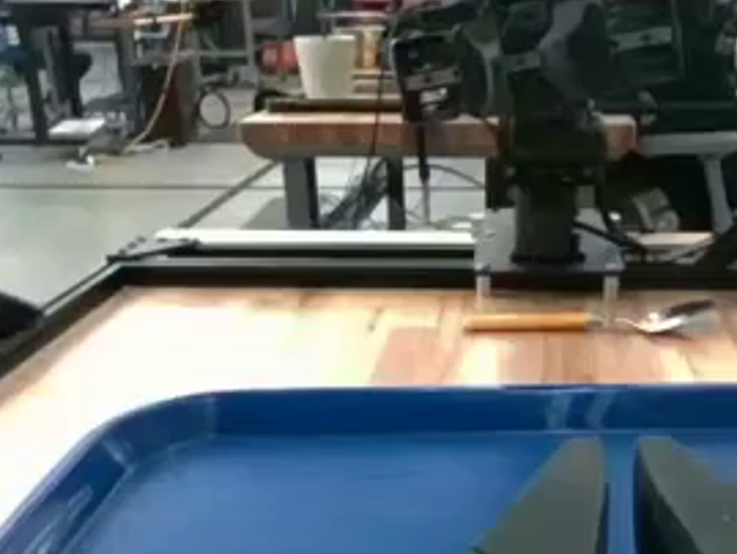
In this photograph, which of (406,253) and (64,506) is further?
(406,253)

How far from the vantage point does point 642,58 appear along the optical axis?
56.5cm

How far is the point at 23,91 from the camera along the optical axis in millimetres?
6240

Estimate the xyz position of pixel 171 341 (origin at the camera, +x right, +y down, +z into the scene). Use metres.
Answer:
(-0.140, 0.049, 0.693)

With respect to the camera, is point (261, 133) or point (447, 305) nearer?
point (447, 305)

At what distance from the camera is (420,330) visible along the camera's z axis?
67.8 cm

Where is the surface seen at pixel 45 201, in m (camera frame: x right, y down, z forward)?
(-1.515, -0.354, 4.682)

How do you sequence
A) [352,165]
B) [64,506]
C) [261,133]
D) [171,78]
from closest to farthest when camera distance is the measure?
[64,506], [261,133], [352,165], [171,78]

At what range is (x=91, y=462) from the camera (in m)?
0.480

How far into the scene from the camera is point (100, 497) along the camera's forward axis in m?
0.474

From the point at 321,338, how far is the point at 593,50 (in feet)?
0.931

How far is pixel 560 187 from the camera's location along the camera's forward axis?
72.5 cm

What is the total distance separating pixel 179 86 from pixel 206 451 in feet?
18.013

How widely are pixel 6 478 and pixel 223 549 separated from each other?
15.3cm

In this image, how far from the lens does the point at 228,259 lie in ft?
2.701

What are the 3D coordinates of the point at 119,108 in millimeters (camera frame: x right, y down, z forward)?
(-1462, -1013, 5838)

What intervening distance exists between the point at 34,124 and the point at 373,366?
552.6cm

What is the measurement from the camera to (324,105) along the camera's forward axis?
193.1 cm

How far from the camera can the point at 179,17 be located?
5.545 meters

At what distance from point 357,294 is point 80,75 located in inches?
210.30

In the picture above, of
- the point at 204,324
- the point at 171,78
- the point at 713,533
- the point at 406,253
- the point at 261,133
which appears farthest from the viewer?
the point at 171,78

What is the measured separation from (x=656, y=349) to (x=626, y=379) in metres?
0.057

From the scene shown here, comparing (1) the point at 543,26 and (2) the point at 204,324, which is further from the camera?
(2) the point at 204,324
